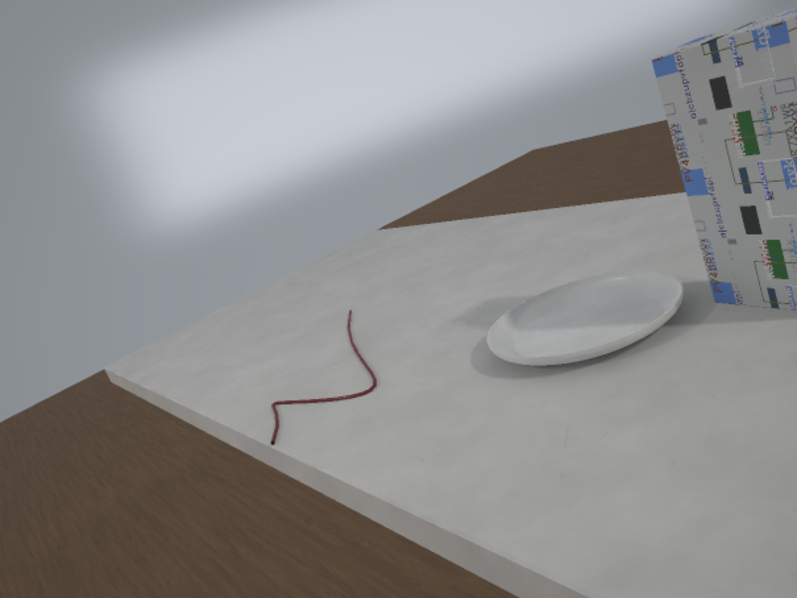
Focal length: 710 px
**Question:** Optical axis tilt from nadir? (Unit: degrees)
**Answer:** 75

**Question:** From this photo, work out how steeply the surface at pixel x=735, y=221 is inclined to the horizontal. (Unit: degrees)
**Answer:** 90

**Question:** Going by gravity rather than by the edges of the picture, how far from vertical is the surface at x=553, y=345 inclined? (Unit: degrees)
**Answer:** 90

